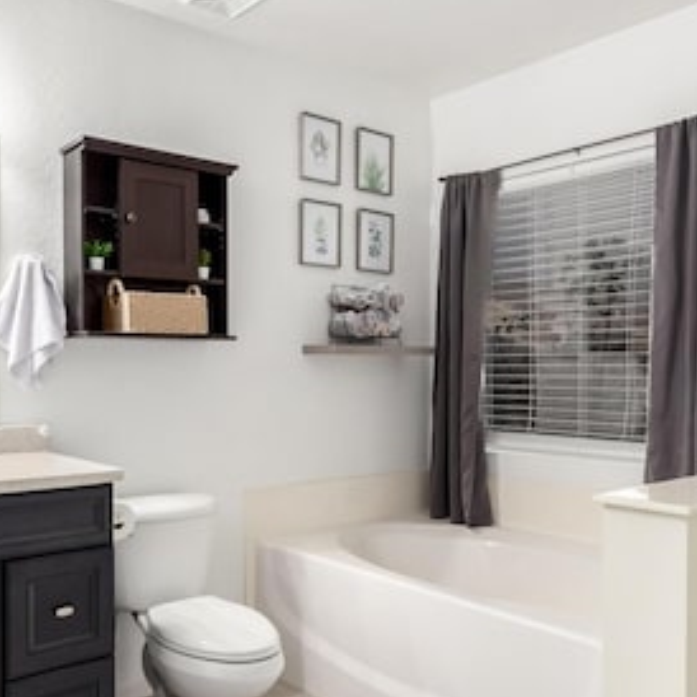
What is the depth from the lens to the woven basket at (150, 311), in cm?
266.0
